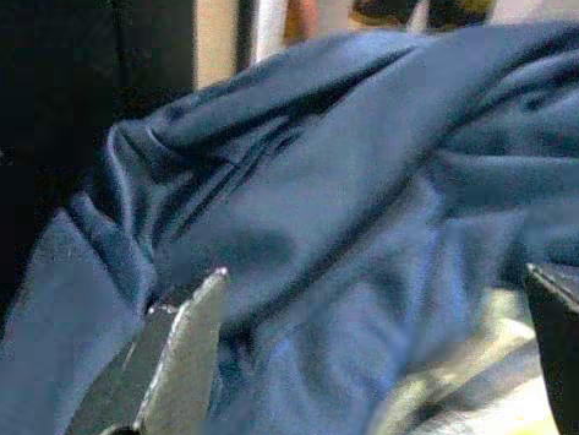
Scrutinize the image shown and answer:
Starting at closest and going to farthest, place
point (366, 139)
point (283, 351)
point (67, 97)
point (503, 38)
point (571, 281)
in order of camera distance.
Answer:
point (571, 281), point (283, 351), point (366, 139), point (503, 38), point (67, 97)

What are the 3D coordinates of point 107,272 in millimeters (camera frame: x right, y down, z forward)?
(-49, 15, 137)

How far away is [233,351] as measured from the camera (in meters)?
0.134

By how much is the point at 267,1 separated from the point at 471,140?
2.870 feet

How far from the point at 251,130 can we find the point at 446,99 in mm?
68

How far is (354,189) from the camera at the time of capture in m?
0.150

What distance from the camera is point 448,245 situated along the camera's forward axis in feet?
0.523

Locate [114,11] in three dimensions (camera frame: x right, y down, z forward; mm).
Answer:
(-94, -111, 273)

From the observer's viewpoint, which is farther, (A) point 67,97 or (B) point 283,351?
(A) point 67,97

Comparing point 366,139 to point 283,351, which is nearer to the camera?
point 283,351

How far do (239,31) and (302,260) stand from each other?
884mm

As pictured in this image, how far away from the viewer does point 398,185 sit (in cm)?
15.5

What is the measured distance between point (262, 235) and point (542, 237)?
98mm

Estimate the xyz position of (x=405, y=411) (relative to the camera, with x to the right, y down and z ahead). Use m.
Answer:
(0.033, 0.056, 0.141)

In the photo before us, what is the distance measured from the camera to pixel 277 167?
157 millimetres

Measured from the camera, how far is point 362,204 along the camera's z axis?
148 mm

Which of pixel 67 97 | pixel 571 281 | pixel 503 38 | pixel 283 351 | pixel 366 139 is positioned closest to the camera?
pixel 571 281

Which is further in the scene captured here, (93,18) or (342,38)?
(93,18)

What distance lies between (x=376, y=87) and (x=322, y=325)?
8.2cm

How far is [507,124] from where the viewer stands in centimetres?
17.9

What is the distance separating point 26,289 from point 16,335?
0.019 metres

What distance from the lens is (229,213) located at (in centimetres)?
15.1

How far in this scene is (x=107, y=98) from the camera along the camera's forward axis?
29.0 cm
